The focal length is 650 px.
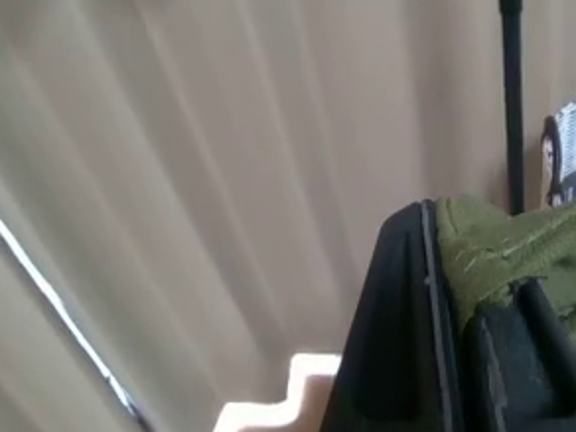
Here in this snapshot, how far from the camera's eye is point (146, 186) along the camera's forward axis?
0.876 m

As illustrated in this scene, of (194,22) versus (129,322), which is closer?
(194,22)

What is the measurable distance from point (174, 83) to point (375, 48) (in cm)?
28.8

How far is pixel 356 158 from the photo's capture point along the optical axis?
103.6cm

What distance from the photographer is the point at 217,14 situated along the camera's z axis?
814 millimetres

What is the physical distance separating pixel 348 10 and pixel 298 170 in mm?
235

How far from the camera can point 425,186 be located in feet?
3.695

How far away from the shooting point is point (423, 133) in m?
1.061

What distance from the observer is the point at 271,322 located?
44.22 inches

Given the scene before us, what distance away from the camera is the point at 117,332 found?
966mm

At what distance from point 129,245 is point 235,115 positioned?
0.230 metres

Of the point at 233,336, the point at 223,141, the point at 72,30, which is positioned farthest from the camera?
the point at 233,336

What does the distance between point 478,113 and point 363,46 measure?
0.931ft

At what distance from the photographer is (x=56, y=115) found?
2.628 ft

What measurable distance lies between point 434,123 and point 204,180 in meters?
0.394

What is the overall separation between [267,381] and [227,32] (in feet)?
2.075

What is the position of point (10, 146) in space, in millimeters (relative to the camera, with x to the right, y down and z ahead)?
(-304, -75, 781)

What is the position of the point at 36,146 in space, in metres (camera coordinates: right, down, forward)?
(-0.285, -0.078, 0.803)

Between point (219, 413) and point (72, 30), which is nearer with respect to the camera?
point (72, 30)

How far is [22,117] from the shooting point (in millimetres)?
782

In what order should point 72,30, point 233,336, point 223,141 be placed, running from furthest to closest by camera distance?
point 233,336 → point 223,141 → point 72,30

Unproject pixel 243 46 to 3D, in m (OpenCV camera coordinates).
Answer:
(-0.053, -0.211, 0.839)

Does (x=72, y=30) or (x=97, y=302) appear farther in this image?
(x=97, y=302)
